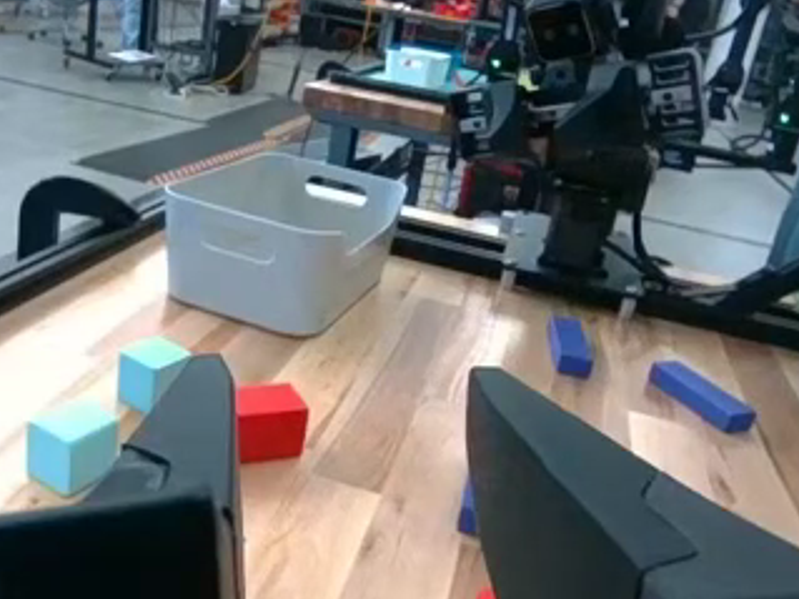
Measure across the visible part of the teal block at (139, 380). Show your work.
Real size ≈ 4.1 cm
Opposite edges: (125, 404), (164, 340)
Size in the image = √((164 − 125)² + (404 − 340)²) = 75 px
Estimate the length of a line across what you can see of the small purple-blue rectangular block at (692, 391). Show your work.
Real size ≈ 7.4 cm
Opposite edges: (655, 367), (750, 428)
Size in the image = √((750 − 655)² + (428 − 367)²) = 113 px
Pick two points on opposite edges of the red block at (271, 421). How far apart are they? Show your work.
Real size ≈ 3.9 cm
Opposite edges: (270, 384), (274, 459)
Size in the image = √((274 − 270)² + (459 − 384)²) = 75 px
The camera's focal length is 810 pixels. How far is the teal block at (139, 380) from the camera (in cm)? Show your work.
Distance = focal length × real size ÷ size in the image = 810 × 4.1 ÷ 75 = 44.3 cm
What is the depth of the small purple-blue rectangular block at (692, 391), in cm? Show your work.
Distance = focal length × real size ÷ size in the image = 810 × 7.4 ÷ 113 = 53.0 cm
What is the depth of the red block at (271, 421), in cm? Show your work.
Distance = focal length × real size ÷ size in the image = 810 × 3.9 ÷ 75 = 42.1 cm
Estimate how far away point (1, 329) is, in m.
0.507
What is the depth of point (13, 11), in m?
4.988
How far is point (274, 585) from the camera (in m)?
0.339
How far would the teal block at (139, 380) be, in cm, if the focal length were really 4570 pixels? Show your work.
Distance = focal length × real size ÷ size in the image = 4570 × 4.1 ÷ 75 = 249.8 cm
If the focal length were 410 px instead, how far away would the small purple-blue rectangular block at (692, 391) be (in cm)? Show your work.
Distance = focal length × real size ÷ size in the image = 410 × 7.4 ÷ 113 = 26.8 cm
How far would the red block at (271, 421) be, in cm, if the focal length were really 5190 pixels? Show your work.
Distance = focal length × real size ÷ size in the image = 5190 × 3.9 ÷ 75 = 269.9 cm
